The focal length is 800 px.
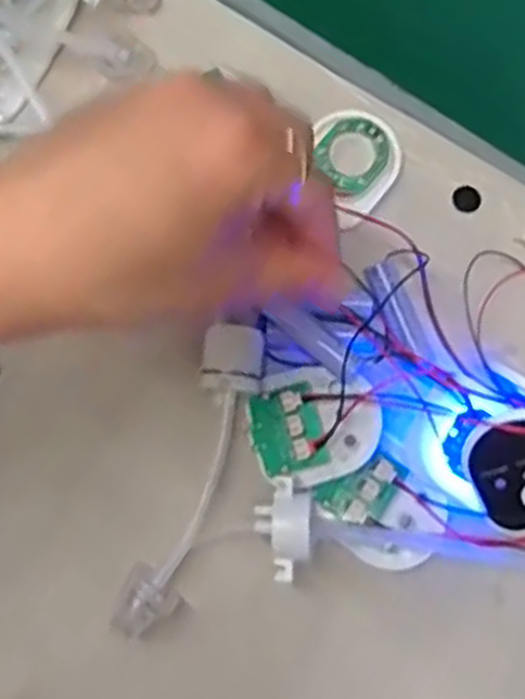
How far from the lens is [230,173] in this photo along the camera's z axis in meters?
0.234

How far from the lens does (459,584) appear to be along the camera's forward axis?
36.7cm

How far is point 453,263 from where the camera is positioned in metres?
0.384

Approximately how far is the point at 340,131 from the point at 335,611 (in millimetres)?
215

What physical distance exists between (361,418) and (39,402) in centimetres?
14.6

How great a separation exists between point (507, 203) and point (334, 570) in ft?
0.611

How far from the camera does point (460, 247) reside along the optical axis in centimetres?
38.5

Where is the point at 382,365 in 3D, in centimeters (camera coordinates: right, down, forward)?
(5.2, 0.5, 35.8)

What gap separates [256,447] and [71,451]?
0.086 metres

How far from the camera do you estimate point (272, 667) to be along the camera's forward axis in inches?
14.37

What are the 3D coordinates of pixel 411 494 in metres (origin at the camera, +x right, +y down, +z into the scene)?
(0.064, 0.060, 0.366)

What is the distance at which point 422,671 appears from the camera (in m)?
0.363

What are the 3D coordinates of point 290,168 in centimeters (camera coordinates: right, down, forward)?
(0.9, -5.8, 24.9)

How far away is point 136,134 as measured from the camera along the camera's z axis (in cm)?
22.9

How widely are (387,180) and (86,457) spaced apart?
0.629ft

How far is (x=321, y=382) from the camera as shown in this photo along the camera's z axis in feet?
1.206

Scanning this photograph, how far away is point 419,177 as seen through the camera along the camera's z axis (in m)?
0.383

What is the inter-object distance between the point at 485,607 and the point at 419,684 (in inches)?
1.62
